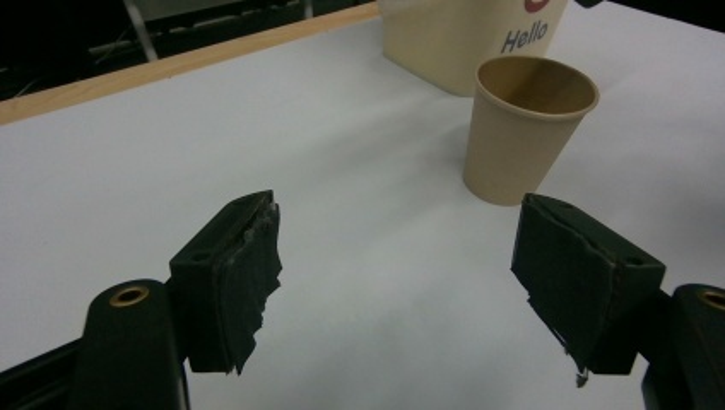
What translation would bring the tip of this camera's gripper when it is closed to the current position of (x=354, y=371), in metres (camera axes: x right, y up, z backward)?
(-0.014, -0.076, -0.071)

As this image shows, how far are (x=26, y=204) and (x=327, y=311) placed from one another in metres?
0.233

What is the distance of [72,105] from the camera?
37.3cm

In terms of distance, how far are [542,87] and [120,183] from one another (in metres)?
0.312

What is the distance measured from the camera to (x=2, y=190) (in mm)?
270

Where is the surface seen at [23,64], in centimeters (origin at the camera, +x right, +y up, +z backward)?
(-124.5, 51.9, -135.3)

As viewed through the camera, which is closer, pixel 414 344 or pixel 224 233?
pixel 224 233

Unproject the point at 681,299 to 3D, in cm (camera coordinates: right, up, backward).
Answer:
(5.6, -1.7, -6.4)

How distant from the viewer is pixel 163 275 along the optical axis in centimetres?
22.2

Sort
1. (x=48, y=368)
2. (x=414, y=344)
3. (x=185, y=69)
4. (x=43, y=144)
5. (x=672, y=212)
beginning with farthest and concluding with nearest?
(x=185, y=69), (x=43, y=144), (x=672, y=212), (x=414, y=344), (x=48, y=368)

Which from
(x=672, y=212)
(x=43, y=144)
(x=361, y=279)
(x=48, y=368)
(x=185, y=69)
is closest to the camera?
(x=48, y=368)

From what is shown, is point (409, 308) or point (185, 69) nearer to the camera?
point (409, 308)

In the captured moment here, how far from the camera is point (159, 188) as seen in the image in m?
0.273

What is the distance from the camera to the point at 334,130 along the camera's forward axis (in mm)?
325

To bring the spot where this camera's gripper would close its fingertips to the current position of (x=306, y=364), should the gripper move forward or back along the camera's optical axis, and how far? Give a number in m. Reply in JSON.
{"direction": "forward", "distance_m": 0.073}

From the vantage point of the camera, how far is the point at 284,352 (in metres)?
0.191

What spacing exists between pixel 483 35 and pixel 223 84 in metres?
0.255

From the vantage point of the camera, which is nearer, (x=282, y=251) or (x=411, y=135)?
(x=282, y=251)

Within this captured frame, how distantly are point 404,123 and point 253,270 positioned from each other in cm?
27.4

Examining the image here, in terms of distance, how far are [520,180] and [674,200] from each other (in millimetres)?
130

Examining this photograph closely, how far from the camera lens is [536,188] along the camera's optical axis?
259mm

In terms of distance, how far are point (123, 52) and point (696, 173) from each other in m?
2.003

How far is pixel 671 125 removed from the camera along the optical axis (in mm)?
335

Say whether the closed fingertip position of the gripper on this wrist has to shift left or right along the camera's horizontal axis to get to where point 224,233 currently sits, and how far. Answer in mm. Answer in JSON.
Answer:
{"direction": "left", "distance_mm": 38}

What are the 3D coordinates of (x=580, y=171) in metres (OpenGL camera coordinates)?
(0.172, 0.027, -0.291)

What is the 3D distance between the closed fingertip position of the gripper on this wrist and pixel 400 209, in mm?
148

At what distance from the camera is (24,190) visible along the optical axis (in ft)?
0.887
